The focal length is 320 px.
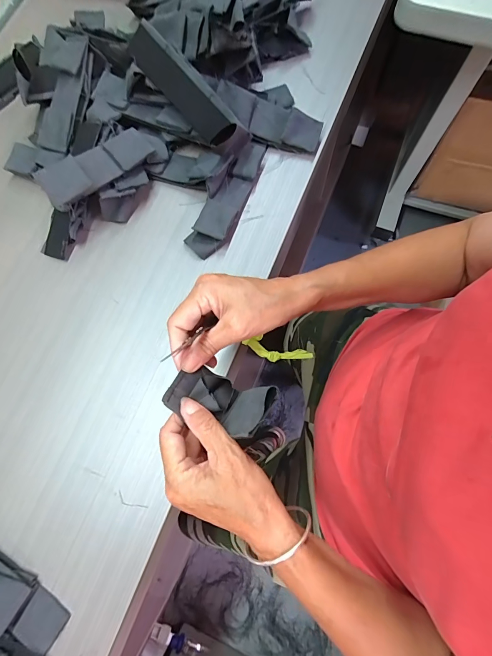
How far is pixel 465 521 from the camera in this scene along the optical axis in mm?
192

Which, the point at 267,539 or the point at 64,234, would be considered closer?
the point at 267,539

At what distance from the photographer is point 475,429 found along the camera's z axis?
8.29 inches

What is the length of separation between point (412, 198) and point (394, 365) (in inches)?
39.66

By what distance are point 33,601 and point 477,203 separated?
1.386m

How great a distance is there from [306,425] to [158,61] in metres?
0.523

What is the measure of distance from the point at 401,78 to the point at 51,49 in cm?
99.0

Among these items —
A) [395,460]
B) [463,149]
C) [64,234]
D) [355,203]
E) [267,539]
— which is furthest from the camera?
[355,203]

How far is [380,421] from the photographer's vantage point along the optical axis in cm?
28.7

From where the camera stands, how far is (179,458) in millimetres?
246

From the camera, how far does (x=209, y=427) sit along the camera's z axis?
243 millimetres

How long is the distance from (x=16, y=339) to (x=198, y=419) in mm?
339

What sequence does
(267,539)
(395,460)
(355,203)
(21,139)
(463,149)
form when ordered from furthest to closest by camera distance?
(355,203) > (463,149) > (21,139) > (395,460) > (267,539)

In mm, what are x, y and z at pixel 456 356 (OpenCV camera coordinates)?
(154, 21, 237)

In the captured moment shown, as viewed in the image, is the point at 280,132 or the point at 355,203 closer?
the point at 280,132

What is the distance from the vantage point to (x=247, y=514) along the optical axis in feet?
0.744

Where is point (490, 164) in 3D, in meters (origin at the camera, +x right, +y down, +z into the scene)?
(0.701, -0.470, 0.931)

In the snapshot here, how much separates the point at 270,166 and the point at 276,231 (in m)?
0.098

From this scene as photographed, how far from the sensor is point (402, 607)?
0.843ft

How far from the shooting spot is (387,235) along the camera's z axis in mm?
1059

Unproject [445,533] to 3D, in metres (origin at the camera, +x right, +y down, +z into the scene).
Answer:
(0.122, 0.126, 0.198)

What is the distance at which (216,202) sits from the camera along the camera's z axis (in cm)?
43.8

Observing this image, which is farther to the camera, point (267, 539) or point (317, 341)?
point (317, 341)
